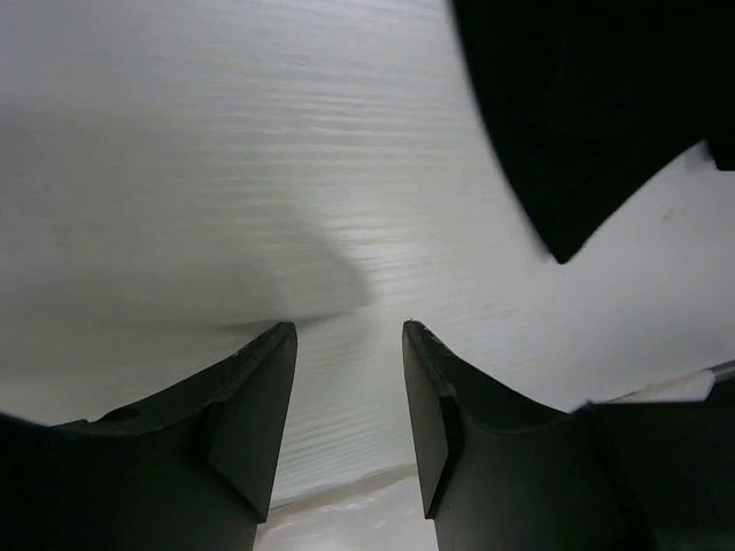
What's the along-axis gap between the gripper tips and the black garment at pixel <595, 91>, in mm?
Approx. 77 millimetres.
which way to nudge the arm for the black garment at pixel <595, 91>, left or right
Right.
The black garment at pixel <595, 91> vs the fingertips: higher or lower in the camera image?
Higher.
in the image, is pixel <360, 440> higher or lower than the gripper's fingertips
Lower.
